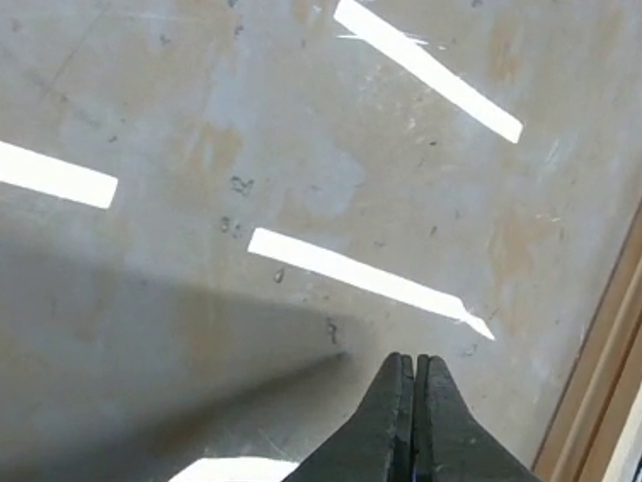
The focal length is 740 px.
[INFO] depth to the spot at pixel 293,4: 121 mm
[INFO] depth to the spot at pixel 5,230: 99 mm
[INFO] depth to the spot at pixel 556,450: 230 mm
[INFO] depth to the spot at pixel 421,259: 161 mm
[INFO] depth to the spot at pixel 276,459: 144 mm
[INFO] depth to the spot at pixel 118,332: 114 mm
